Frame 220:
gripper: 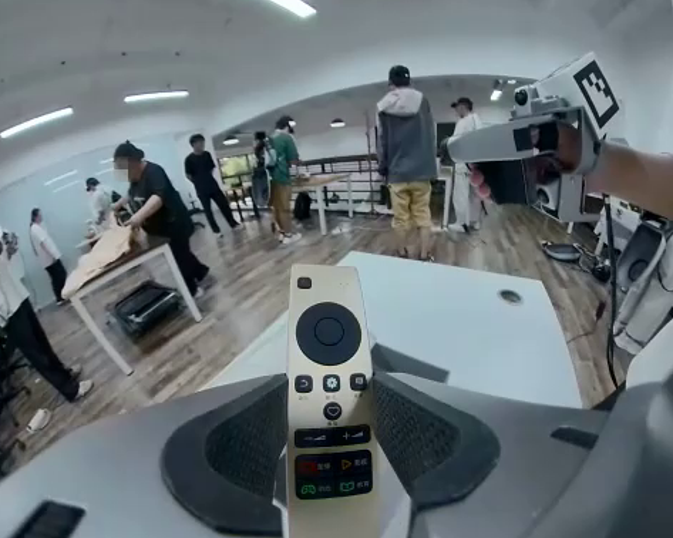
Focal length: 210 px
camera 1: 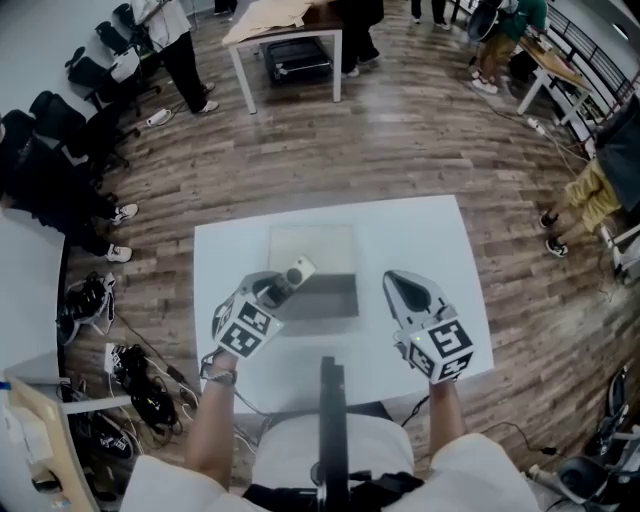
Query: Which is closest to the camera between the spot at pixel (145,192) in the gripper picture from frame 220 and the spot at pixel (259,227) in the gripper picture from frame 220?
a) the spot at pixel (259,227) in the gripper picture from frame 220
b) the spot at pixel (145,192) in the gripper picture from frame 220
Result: b)
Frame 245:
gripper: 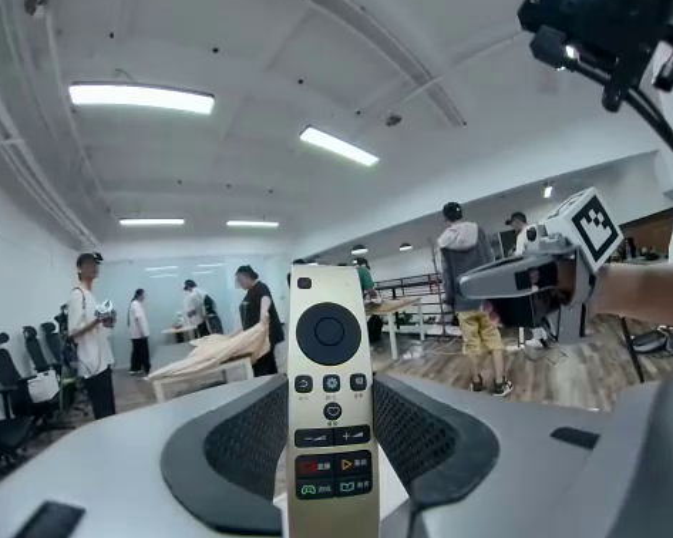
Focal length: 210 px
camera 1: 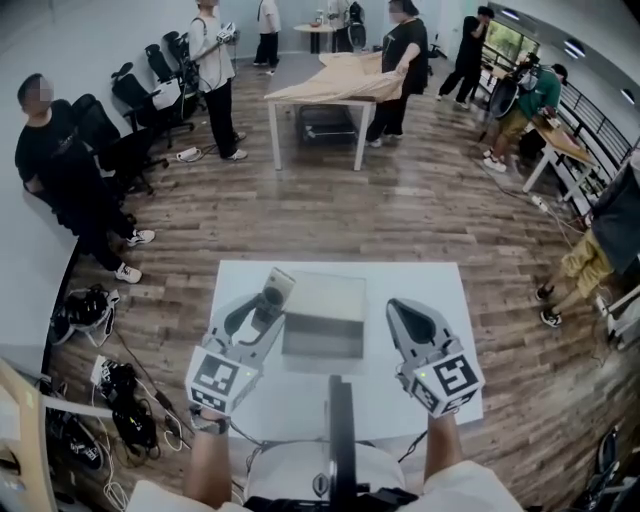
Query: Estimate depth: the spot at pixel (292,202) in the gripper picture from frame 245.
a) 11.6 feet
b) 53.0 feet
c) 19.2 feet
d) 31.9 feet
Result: c)
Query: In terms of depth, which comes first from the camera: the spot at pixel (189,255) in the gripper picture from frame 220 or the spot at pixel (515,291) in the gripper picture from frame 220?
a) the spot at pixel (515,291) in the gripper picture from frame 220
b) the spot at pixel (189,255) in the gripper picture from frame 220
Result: a)
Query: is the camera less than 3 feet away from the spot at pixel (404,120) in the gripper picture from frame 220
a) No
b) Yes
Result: a)
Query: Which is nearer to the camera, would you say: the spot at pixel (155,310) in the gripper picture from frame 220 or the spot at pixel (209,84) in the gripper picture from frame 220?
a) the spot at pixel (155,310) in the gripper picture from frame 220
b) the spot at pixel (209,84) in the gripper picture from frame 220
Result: a)
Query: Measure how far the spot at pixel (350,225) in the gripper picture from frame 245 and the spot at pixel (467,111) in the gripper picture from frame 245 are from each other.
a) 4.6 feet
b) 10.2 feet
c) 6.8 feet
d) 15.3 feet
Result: b)
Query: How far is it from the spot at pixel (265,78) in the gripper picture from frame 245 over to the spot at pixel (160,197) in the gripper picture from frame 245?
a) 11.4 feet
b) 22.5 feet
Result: a)
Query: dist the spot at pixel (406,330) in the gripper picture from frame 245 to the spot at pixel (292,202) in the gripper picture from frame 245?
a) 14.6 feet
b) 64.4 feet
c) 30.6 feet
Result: a)
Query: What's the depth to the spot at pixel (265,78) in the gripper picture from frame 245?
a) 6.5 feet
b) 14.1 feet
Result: a)
